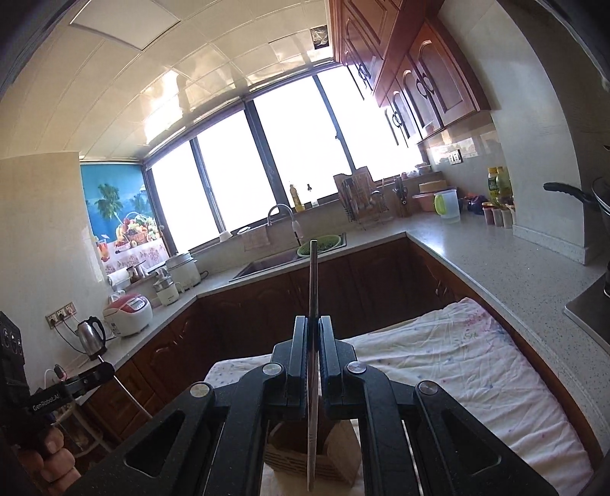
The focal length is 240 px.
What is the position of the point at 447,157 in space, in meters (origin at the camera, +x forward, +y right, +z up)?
(1.363, 0.987, 0.749)

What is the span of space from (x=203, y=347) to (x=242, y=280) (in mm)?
557

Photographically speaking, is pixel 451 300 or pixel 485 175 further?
pixel 485 175

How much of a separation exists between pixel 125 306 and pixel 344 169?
1893 mm

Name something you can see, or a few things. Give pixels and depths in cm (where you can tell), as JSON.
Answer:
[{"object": "flat metal utensil handle", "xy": [313, 274]}, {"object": "kettle", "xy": [91, 336]}, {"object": "rice cooker", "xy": [127, 309], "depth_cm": 100.4}, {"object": "holder", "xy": [337, 451], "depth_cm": 19.9}]

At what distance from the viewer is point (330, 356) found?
0.087 metres

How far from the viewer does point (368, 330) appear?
1.421 meters

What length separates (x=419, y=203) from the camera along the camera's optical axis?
1501 millimetres

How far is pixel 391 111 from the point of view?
4.414ft

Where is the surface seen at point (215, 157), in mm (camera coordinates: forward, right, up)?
(1978, -904, 1001)

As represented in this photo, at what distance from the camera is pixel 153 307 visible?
1.510 m

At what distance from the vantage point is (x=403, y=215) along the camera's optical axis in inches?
61.26

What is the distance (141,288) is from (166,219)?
96.4 centimetres

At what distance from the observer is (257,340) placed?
5.081 feet

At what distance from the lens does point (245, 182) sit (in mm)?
2015

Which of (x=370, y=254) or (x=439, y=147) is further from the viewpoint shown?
(x=439, y=147)

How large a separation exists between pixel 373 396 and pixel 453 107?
1.021m

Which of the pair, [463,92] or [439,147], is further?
[439,147]
